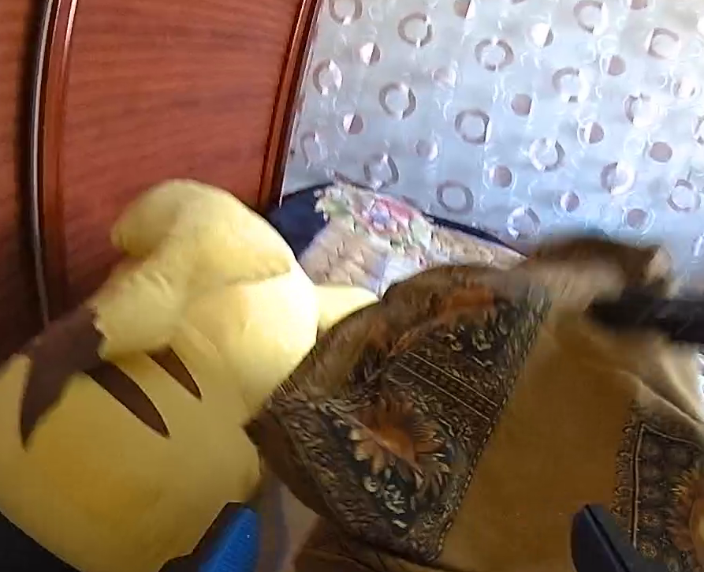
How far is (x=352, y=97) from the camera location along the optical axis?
1.919m

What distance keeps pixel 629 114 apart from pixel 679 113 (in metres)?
0.220

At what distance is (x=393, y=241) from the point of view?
1.137m

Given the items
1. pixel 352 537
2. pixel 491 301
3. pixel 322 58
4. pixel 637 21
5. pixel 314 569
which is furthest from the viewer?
pixel 322 58

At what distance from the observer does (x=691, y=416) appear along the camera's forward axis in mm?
174

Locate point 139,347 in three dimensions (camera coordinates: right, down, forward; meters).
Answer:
(-0.160, 0.039, 0.339)

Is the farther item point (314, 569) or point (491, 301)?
point (491, 301)

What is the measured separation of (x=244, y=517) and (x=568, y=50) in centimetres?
197.8

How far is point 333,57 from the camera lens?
187.6 cm

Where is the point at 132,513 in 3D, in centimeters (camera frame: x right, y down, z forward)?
(-15.9, 14.8, 28.8)

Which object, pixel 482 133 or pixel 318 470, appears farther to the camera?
pixel 482 133

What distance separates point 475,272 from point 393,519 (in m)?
0.141

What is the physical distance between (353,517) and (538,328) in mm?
124

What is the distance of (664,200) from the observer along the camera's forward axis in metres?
1.681

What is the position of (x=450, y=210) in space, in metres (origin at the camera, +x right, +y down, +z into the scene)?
(0.397, -0.320, 1.975)

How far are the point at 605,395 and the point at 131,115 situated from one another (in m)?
0.677

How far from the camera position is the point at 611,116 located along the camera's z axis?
1.642 meters

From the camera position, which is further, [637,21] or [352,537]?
[637,21]

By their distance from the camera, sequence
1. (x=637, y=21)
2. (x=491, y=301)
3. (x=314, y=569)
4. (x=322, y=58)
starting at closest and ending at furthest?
(x=314, y=569)
(x=491, y=301)
(x=637, y=21)
(x=322, y=58)

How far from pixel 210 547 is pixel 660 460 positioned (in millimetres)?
167

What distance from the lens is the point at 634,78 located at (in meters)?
1.552

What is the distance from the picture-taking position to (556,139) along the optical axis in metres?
1.745

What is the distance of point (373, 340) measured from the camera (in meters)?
0.209
